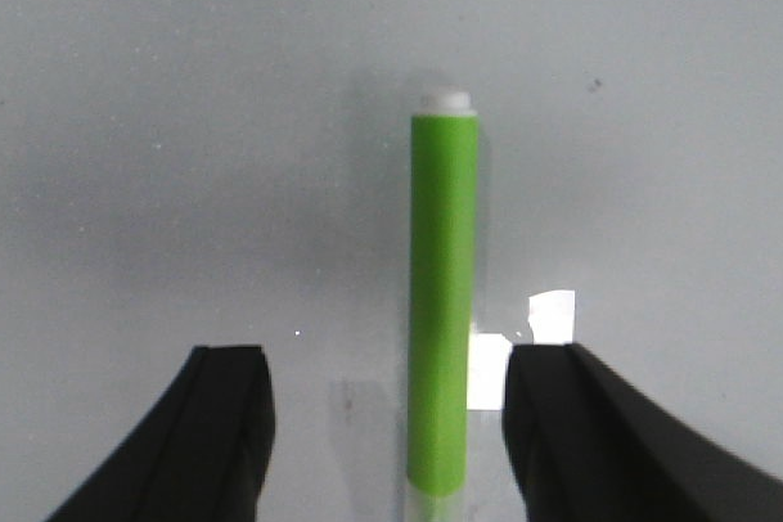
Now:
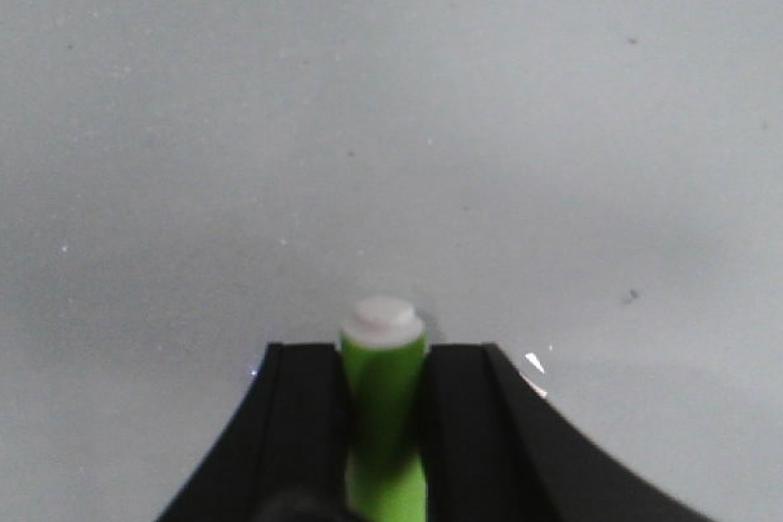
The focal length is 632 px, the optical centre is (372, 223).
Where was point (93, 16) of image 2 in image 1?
out of view
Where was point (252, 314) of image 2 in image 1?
[296, 124]
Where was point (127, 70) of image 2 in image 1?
out of view
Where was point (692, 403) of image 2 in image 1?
[653, 183]
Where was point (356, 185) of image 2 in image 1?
[375, 12]
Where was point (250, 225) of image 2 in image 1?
[292, 49]
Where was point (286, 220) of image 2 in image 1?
[320, 44]
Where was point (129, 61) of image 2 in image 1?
out of view
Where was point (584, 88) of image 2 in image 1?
out of view
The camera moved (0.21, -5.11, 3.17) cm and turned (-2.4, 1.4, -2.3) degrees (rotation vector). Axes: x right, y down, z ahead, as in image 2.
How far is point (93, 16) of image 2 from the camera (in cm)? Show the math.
Same point in image 1: out of view, so can't triangulate
Estimated depth ≈ 11.6 cm
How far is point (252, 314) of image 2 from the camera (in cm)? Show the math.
Same point in image 1: (296, 124)
Lens distortion: small
Corrected for the turn = (296, 124) rotated by (2.4, -1.4, 2.3) degrees = (284, 93)
Parallax in y = 93 − 314 = -221 px
Pixels from centre = 93 − 223 = -130 px
Depth = (focal length × move down − pixels from centre × move ahead) ÷ parallax = (632 × (-5.11) − (-130) × 3.17) ÷ (-221) = (-3229.52 − (-412.1)) ÷ (-221) = -2817.42 ÷ (-221) = 12.7 cm
